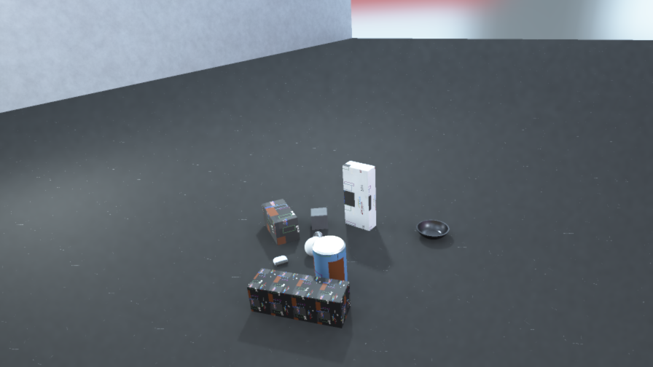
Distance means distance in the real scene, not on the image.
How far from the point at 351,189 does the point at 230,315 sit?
1.514 ft

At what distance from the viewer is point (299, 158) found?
1.717 meters

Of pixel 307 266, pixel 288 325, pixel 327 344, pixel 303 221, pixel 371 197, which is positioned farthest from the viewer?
pixel 303 221

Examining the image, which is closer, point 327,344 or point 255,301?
point 327,344

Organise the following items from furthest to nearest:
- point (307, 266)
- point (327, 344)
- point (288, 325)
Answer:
point (307, 266) > point (288, 325) > point (327, 344)

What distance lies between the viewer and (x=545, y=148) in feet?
5.383

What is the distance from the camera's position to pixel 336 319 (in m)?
0.827

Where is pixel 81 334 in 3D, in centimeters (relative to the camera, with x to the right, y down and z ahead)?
(-51.3, 31.7, 86.6)

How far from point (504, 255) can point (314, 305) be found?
19.80 inches

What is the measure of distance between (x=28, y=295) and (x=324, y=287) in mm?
733

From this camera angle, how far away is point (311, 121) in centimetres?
219.5

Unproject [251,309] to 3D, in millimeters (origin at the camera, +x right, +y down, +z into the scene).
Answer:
(-161, 273, 893)

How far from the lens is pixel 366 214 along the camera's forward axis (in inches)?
45.04

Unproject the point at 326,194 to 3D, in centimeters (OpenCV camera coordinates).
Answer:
(0.1, 3.6, 139.6)

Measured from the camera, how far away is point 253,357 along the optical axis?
0.780 metres

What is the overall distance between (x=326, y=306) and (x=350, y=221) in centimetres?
40.2

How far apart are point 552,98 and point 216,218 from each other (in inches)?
77.84

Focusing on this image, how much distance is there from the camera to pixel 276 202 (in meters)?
1.210

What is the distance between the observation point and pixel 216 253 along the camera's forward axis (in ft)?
3.652

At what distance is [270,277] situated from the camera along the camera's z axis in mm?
894

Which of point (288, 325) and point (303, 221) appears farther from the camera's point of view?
point (303, 221)

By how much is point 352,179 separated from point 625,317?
665 mm

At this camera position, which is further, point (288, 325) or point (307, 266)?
point (307, 266)
